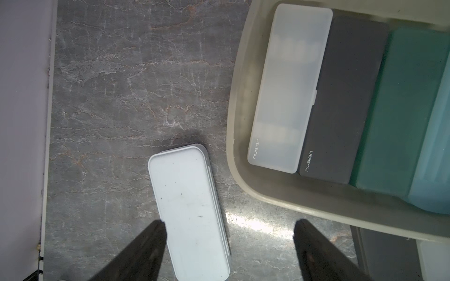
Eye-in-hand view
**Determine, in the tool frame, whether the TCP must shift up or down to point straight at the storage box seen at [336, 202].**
down

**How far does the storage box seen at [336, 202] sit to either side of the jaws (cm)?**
right: 14.0 centimeters

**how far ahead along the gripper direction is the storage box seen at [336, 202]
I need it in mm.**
about 82 millimeters

